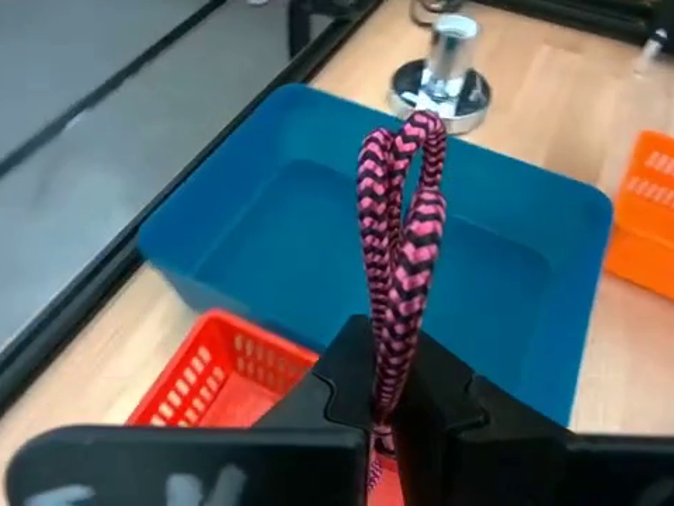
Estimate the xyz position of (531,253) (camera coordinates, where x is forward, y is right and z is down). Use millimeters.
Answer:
(353, 149, 1)

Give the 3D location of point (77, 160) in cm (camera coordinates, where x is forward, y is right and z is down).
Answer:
(150.0, -87.4, -31.0)

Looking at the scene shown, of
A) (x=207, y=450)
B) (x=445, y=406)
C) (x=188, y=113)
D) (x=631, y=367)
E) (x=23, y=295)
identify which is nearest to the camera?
(x=207, y=450)

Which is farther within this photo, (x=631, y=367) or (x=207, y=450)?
(x=631, y=367)

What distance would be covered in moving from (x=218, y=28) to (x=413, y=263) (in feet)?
7.42

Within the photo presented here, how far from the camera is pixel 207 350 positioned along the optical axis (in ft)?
0.82

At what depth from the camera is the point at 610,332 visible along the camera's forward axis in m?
0.32

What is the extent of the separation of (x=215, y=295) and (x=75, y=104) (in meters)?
1.77

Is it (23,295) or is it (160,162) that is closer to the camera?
(23,295)

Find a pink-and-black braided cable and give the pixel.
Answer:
(400,212)

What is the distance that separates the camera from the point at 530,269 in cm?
34.4

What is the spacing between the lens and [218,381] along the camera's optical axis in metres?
0.27

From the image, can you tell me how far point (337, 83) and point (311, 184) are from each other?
0.14 metres

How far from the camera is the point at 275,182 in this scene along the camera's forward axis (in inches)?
14.94

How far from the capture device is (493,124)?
1.457 feet

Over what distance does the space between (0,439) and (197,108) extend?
5.295 ft

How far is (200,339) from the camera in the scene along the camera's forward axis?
0.785ft

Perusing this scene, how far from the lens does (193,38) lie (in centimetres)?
196.0
